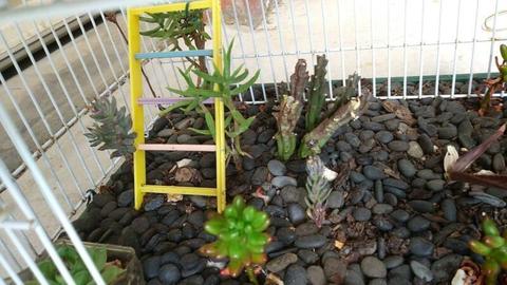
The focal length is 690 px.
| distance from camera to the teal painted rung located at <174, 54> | 649 mm |
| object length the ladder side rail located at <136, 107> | 195 mm |
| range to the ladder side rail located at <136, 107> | 675 mm |
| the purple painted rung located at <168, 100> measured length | 73 mm |
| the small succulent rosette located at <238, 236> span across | 54 mm |
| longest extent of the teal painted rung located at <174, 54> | 72 mm |
